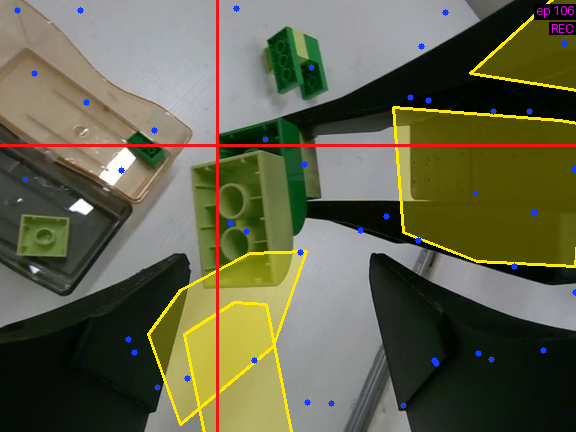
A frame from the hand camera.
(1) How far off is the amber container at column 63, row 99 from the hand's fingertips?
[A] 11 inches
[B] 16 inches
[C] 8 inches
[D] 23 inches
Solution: A
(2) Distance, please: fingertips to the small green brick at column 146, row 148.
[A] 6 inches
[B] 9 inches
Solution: B
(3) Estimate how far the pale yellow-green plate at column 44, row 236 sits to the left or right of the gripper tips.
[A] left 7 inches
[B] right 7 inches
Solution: A
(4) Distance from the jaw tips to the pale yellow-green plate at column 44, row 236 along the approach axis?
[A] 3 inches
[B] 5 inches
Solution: A
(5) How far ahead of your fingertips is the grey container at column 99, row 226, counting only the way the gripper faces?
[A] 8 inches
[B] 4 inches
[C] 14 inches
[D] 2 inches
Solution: B
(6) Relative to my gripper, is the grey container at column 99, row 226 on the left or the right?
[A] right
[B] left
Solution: B
